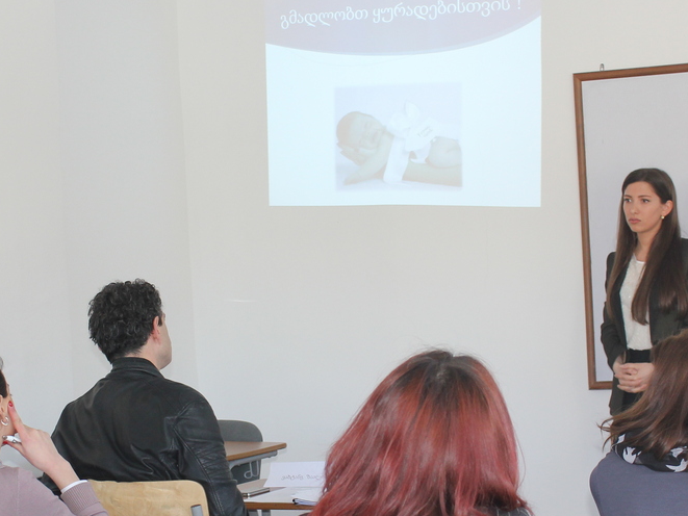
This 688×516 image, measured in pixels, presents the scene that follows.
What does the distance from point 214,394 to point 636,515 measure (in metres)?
3.72

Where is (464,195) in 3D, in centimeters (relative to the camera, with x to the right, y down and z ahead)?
(53, -28, 583)

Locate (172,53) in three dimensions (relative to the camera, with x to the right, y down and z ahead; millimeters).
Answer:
(-834, -990, 6288)

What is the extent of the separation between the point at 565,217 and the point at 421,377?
164 inches

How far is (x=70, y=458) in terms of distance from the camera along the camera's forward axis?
3767 mm

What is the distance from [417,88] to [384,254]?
2.55 ft

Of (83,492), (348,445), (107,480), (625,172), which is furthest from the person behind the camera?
(625,172)

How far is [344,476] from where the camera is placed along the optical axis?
1.63 meters

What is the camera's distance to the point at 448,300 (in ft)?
19.4

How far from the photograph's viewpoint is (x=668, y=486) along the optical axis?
2.81 metres

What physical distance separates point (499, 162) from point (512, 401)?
3.47 ft

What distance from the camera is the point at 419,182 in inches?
230

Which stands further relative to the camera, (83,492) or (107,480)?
(107,480)

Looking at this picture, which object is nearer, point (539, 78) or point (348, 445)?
point (348, 445)

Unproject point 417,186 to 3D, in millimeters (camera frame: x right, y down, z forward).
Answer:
(328, -318, 5863)

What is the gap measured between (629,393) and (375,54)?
1850 mm

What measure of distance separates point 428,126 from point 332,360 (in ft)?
3.92

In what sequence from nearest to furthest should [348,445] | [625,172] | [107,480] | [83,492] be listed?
[348,445]
[83,492]
[107,480]
[625,172]

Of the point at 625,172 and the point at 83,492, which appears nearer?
the point at 83,492

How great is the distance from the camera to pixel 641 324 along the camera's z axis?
17.6ft

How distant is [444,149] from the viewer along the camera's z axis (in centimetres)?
581

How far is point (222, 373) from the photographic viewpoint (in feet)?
20.8

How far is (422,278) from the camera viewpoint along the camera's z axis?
595cm
